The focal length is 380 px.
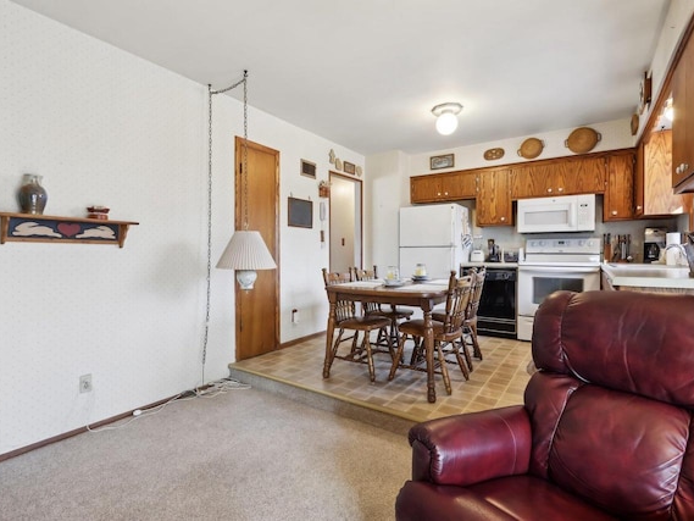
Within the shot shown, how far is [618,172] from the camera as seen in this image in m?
4.30

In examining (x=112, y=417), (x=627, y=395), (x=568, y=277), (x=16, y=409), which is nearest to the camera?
(x=627, y=395)

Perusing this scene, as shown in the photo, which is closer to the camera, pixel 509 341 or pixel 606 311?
pixel 606 311

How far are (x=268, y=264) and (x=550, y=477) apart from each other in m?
2.24

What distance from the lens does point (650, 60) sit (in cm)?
299

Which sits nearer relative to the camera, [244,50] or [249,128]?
[244,50]

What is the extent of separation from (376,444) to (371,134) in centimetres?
358

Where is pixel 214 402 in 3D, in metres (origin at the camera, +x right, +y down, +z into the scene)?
(-1.06, 1.13, 2.97)

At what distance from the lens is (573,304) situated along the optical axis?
146cm

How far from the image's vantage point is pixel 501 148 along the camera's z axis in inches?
196

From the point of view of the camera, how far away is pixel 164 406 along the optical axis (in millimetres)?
2874

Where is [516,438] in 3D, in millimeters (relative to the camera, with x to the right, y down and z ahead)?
(593, 625, 1346)

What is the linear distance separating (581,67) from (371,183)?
9.94 feet

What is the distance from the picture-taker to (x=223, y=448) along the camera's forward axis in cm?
227

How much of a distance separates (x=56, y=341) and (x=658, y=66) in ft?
14.7

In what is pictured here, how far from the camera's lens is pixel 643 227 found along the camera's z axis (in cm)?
444

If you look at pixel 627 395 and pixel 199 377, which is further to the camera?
pixel 199 377

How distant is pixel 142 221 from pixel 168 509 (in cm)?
196

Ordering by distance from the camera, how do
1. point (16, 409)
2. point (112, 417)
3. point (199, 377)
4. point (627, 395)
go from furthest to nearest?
1. point (199, 377)
2. point (112, 417)
3. point (16, 409)
4. point (627, 395)

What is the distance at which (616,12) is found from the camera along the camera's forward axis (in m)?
2.39

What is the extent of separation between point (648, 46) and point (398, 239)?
322cm

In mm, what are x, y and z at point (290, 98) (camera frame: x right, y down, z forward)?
(-538, -1542, 3574)

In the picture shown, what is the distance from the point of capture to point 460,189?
5.26 m
